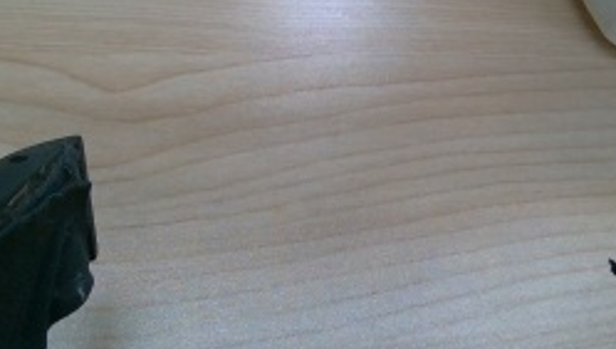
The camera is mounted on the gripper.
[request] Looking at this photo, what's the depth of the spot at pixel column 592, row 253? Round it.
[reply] 14 centimeters.
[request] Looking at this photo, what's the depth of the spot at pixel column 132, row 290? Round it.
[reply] 11 centimeters.
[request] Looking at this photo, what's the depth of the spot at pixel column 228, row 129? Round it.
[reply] 14 centimeters.
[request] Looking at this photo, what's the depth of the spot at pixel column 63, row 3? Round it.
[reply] 16 centimeters.
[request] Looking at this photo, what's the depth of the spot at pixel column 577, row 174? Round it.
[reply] 15 centimeters.
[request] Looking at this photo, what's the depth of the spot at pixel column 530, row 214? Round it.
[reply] 14 centimeters.
